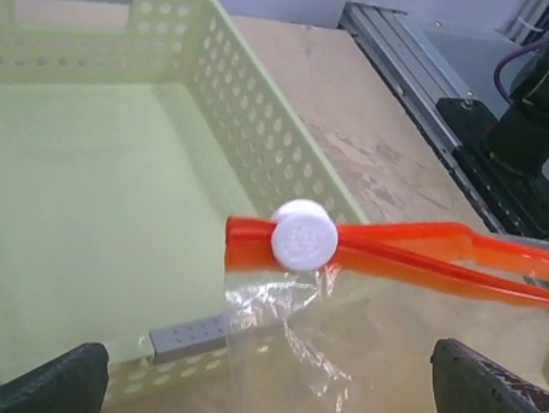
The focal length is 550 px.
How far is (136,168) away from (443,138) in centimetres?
32.5

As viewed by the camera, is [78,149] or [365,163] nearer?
[78,149]

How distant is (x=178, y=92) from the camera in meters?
0.486

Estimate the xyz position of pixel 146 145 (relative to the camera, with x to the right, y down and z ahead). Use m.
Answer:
(-0.097, -0.045, 0.430)

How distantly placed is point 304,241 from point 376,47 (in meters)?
0.574

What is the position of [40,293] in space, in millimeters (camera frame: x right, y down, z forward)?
(-133, 49, 314)

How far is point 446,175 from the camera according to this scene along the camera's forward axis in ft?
1.772

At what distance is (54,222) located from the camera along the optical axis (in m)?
0.353

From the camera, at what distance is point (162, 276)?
349mm

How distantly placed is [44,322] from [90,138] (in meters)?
0.160

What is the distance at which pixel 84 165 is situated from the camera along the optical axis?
39.5 centimetres

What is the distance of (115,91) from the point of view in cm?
46.1

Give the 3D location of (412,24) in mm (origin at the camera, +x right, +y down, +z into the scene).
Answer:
(184, -241, 752)

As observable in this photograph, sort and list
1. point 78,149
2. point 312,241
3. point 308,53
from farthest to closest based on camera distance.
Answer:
point 308,53, point 78,149, point 312,241

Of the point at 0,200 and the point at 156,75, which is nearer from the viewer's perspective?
the point at 0,200

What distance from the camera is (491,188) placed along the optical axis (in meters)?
0.533

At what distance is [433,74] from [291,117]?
35.9 centimetres

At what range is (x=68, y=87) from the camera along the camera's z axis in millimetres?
447

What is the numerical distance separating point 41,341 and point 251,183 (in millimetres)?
185

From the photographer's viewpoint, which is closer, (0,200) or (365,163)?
(0,200)

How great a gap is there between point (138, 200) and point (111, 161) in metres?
0.041

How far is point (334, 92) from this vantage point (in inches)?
22.84

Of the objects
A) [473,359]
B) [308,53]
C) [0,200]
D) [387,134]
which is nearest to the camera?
[473,359]
